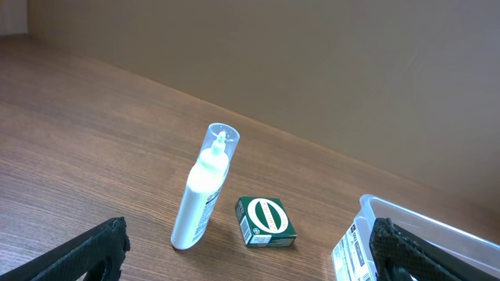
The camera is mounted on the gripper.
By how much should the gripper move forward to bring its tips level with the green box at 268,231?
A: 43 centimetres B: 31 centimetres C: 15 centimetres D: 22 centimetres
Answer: C
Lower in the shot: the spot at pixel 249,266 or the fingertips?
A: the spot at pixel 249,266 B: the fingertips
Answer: A
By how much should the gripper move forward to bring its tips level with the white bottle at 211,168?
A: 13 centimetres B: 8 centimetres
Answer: A
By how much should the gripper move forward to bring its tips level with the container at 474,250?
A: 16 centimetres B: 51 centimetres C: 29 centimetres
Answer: A
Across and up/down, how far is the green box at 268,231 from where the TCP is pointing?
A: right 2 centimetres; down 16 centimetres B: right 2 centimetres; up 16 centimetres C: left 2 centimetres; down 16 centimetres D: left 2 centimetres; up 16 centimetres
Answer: A
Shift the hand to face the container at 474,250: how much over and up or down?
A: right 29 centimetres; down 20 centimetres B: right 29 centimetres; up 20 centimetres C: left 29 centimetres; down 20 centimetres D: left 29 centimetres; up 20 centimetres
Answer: A
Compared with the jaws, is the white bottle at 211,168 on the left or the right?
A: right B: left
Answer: B
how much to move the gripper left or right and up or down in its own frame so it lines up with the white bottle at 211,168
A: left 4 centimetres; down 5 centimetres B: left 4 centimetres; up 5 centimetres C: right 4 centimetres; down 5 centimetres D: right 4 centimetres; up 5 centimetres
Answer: A
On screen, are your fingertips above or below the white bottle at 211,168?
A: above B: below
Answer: B
